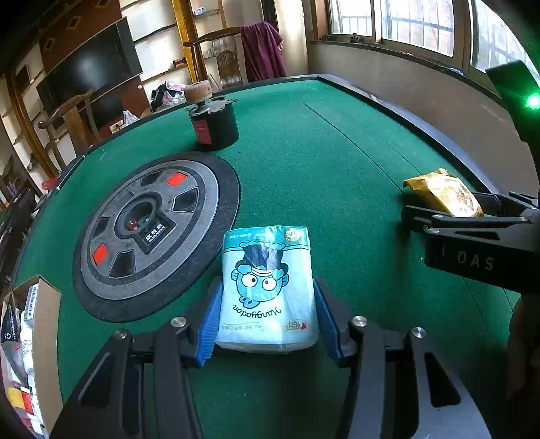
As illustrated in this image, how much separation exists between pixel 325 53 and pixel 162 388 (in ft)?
6.358

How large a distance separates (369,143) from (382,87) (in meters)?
1.157

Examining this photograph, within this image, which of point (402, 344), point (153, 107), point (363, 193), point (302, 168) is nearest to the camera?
point (402, 344)

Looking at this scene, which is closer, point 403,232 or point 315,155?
point 403,232

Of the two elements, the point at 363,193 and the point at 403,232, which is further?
the point at 363,193

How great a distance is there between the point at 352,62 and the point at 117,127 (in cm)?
224.5

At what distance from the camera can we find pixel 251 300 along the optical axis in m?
0.102

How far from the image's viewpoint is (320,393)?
0.279 ft

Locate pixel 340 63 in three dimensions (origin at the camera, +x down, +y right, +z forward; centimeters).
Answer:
(-122.8, 53.4, 112.6)

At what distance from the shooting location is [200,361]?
6.0 cm

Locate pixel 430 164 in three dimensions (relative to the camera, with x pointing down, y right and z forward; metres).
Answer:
(-0.078, 0.199, 0.191)

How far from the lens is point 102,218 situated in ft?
0.662

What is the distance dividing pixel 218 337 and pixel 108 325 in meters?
0.115

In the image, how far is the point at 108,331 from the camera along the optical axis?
4.56 inches

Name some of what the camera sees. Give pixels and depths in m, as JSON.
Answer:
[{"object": "light blue tissue pack", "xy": [268, 287], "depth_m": 0.107}]

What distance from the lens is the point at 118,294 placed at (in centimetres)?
13.6

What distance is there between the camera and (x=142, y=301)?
132mm

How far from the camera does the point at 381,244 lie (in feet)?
0.453
